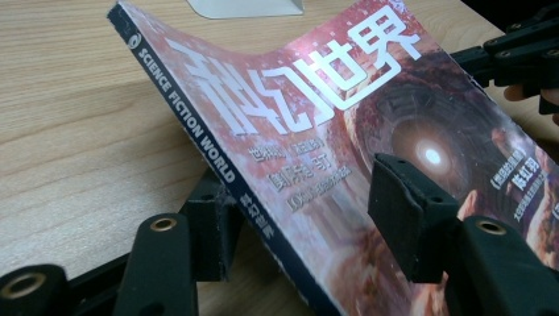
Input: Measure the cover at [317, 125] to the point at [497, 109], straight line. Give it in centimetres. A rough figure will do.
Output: 11
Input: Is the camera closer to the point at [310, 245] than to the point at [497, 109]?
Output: Yes.
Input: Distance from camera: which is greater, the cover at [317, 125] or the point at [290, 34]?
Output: point at [290, 34]
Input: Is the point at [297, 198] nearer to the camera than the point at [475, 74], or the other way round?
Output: point at [297, 198]
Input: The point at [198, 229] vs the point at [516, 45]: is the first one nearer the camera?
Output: Yes.
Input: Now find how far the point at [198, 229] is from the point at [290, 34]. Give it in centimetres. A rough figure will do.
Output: 17
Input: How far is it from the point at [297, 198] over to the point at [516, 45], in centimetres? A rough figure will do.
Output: 20
